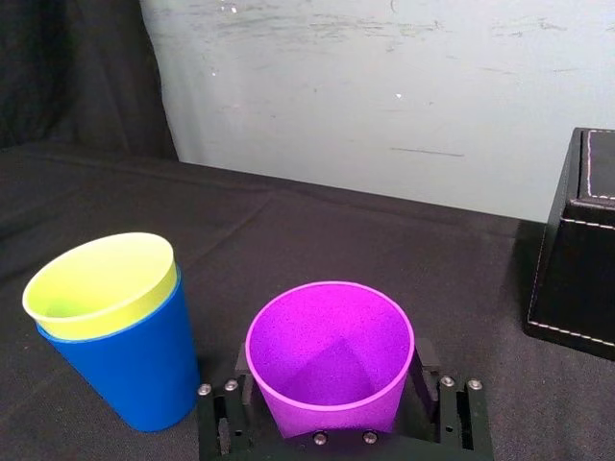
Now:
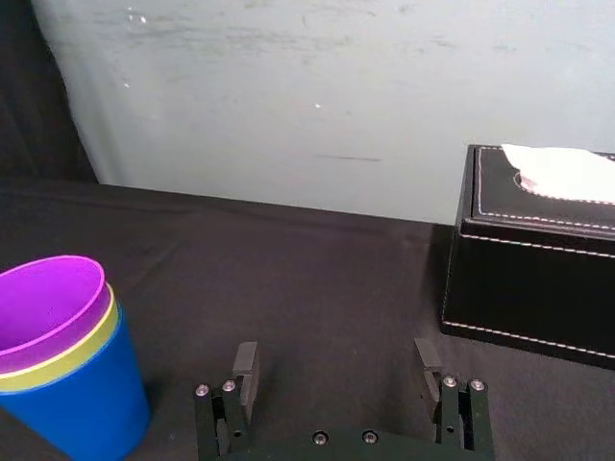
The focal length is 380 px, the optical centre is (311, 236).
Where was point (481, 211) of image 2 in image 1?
[591, 194]
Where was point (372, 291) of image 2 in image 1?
[446, 283]
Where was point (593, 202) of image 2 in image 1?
out of view
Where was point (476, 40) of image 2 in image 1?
[590, 19]
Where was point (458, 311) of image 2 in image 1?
[550, 312]
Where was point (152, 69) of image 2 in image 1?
[238, 58]
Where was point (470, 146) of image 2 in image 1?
[576, 129]
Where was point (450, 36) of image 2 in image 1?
[557, 16]
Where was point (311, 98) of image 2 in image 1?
[393, 87]
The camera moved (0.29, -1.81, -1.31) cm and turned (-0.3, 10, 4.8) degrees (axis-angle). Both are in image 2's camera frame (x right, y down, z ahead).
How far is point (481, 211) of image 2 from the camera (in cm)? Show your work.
In image 1: (591, 194)
Lens distortion: small
Without the rotation = (591, 194) rotated by (0.3, -10, -4.8) degrees = (496, 178)
Shift in y = 178 − 211 = -33 px
Pixels from centre = 178 − 236 = -58 px
Depth = (focal length × move down − pixels from centre × move ahead) / shift = (380 × (-1.81) − (-58) × (-1.31)) / (-33) = (-687.8 − 75.98) / (-33) = -763.78 / (-33) = 23.1 cm
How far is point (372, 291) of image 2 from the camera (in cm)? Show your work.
In image 1: (446, 283)
Lens distortion: small
Without the rotation = (446, 283) rotated by (0.3, -10, -4.8) degrees = (378, 271)
Shift in y = 271 − 291 = -20 px
Pixels from centre = 271 − 236 = 35 px
Depth = (focal length × move down − pixels from centre × move ahead) / shift = (380 × (-1.81) − 35 × (-1.31)) / (-20) = (-687.8 − (-45.85)) / (-20) = -641.95 / (-20) = 32.1 cm
